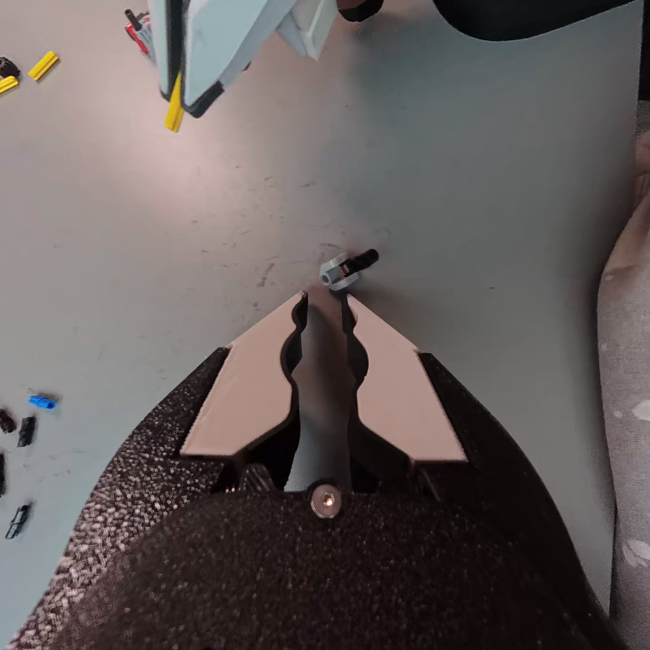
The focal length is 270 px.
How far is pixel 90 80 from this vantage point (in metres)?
0.194

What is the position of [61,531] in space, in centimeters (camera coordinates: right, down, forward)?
(-14.5, 11.4, 15.0)

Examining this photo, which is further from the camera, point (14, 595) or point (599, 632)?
point (14, 595)

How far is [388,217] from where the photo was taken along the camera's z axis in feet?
0.528

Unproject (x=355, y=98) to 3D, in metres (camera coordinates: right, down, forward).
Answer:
(0.019, -0.145, 0.174)

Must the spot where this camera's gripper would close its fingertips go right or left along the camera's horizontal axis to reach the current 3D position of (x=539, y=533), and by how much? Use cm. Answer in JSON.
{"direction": "right", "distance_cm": 4.0}

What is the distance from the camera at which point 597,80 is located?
0.527 ft

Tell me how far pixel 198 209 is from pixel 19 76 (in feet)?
0.599

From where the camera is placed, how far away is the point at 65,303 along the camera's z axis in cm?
17.1

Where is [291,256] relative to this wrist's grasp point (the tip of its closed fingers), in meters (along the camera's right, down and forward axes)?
(-0.020, -0.027, 0.010)

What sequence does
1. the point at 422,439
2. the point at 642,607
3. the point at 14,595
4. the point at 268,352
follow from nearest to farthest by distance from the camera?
the point at 422,439, the point at 268,352, the point at 642,607, the point at 14,595

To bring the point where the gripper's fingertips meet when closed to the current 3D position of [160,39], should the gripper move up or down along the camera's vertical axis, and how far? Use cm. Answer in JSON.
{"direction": "up", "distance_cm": 8.0}

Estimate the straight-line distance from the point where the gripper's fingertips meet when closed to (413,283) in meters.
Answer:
0.051

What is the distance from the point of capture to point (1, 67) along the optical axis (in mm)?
192

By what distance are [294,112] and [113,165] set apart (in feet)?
0.411

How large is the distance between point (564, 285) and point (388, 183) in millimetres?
112

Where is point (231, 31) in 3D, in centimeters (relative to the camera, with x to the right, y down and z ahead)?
(-3.0, -9.2, 8.6)

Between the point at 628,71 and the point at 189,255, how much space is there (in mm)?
282

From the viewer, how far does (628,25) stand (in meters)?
0.164

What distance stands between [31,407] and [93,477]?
0.191 feet

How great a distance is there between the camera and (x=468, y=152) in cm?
16.2

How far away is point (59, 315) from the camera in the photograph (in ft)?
0.557

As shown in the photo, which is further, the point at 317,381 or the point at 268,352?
the point at 317,381

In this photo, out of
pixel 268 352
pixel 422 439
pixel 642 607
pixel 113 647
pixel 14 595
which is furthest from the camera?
pixel 14 595

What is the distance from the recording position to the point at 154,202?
0.577ft

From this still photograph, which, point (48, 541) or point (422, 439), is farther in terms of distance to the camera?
point (48, 541)

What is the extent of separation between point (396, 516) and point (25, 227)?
26.8cm
